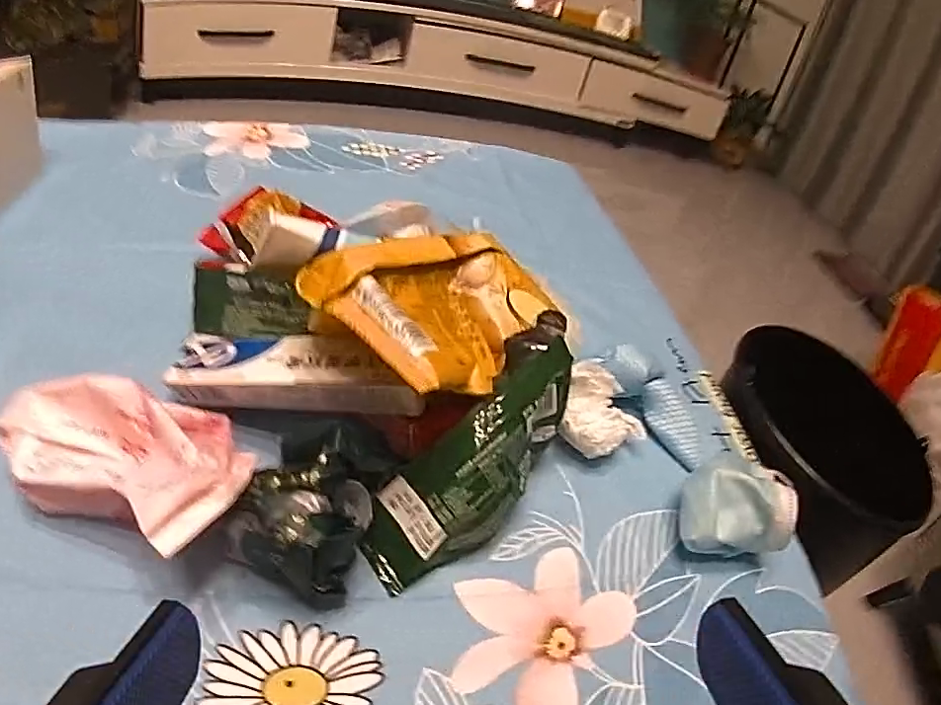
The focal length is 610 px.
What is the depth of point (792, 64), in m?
1.985
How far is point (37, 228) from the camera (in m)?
0.390
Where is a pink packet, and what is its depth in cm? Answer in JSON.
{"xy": [121, 453], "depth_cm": 23.3}
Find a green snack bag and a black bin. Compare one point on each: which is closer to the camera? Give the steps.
Green snack bag: at (471, 473), depth ≈ 26.9 cm
Black bin: at (832, 433), depth ≈ 52.3 cm
Comparison: 26.9 < 52.3
Closer to the camera: green snack bag
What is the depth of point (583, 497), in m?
0.327
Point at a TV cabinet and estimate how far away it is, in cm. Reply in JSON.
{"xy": [432, 48], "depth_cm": 162.6}
